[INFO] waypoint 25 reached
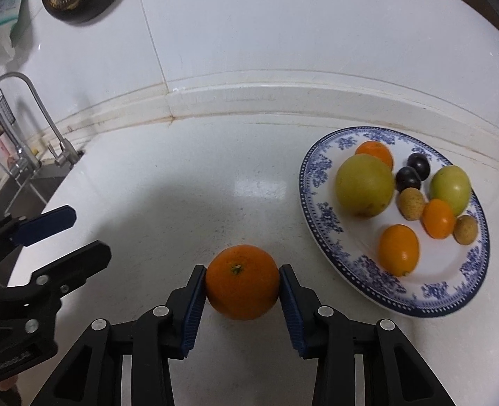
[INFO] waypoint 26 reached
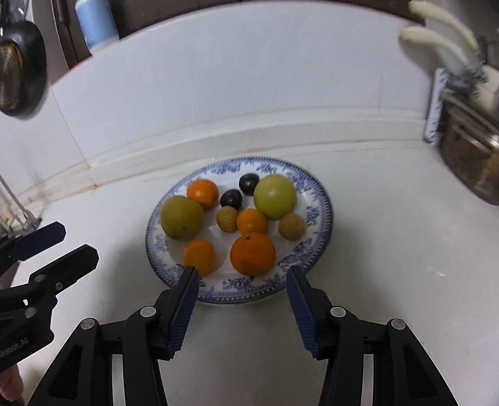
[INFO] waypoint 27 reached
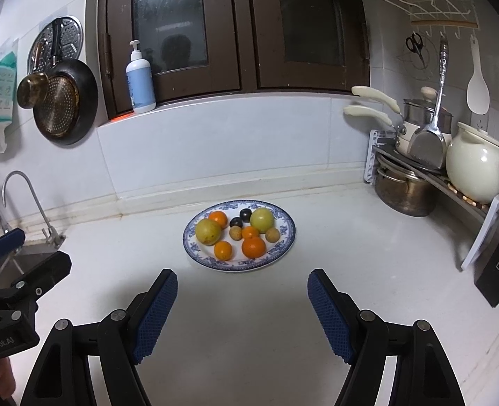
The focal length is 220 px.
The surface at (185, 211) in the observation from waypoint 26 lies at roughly 211 millimeters from the camera.
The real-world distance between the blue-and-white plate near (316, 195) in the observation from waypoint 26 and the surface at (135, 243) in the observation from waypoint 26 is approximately 231 millimeters.
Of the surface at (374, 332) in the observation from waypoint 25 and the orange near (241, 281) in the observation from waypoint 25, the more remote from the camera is the orange near (241, 281) in the observation from waypoint 25.
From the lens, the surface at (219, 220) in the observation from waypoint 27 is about 420 millimeters away.
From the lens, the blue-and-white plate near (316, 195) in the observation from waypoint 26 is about 240 millimeters away.
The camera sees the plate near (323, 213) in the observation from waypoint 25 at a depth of 156 millimeters.
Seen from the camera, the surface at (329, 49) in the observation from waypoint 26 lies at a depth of 248 millimeters.
